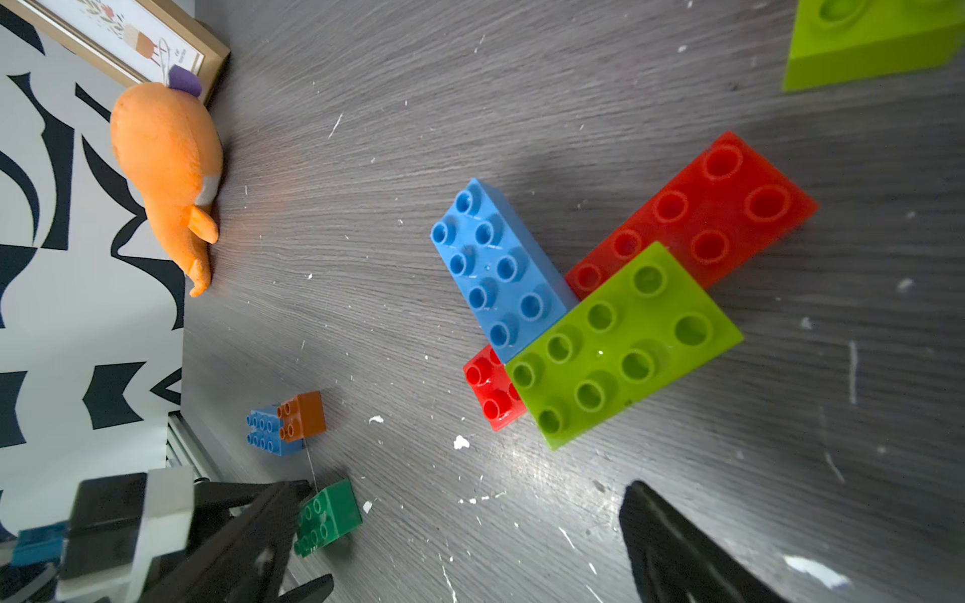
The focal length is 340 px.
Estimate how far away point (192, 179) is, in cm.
40.0
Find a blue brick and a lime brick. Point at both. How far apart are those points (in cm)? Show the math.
Blue brick: pixel (517, 294), depth ≈ 12.2 cm
Lime brick: pixel (648, 327), depth ≈ 9.3 cm
Gap in the image plane ≈ 3.3 cm
Depth gap = 12.2 - 9.3 = 2.9 cm
Total distance = √(gap in the image plane² + depth gap²) = √(3.3² + 2.9²) = 4.4 cm
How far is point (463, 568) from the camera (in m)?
0.189
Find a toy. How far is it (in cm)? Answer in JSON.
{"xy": [166, 141], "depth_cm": 37.3}
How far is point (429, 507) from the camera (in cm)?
20.6
